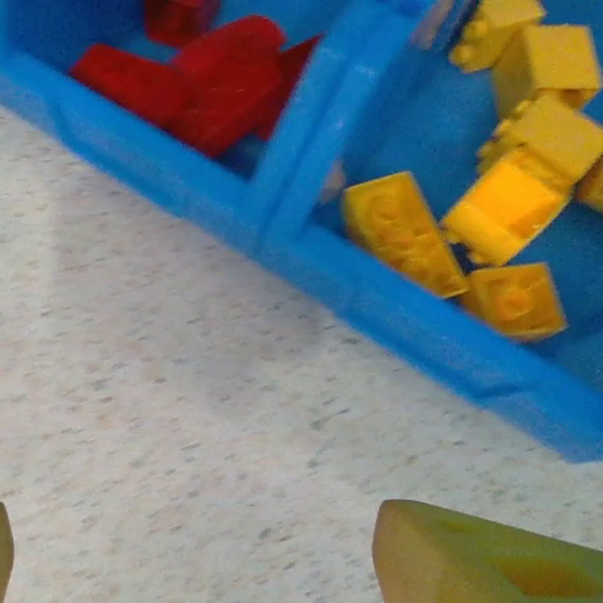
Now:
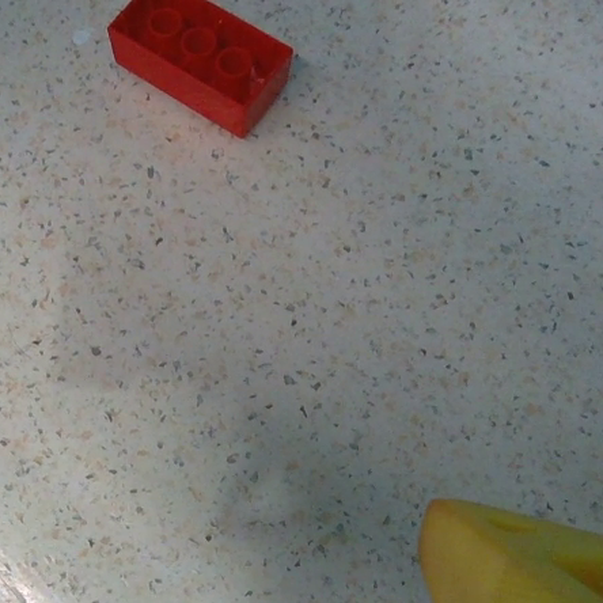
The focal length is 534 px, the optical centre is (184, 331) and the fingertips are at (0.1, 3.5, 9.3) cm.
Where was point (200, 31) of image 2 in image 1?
out of view
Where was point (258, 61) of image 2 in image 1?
out of view
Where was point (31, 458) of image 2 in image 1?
out of view
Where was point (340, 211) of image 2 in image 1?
[0, 459]
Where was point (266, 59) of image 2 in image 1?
out of view
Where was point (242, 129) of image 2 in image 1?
out of view
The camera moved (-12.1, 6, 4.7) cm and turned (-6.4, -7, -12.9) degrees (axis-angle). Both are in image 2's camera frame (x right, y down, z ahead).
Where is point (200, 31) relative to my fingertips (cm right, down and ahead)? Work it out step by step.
Same point in image 1: out of view, so can't triangulate
Estimated depth ≈ 20.0 cm
Right of the camera ≈ 0.6 cm
Down from the camera ≈ -11.4 cm
From the fingertips = (right, down, depth) - fingertips = (0.6, -11.4, 20.0) - (0.1, 3.5, 9.3) = (0.5, -14.9, 10.7) cm
Between the fingers? no
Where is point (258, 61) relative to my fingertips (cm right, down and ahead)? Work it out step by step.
Same point in image 1: out of view, so can't triangulate
Estimated depth ≈ 20.2 cm
Right of the camera = (x - centre x) · depth / focal length = (258 - 184) · 20.2 / 534 = 2.8 cm
Down from the camera = (y - centre y) · depth / focal length = (61 - 331) · 20.2 / 534 = -10.2 cm
From the fingertips = (right, down, depth) - fingertips = (2.8, -10.2, 20.2) - (0.1, 3.5, 9.3) = (2.7, -13.7, 10.9) cm
Between the fingers? no
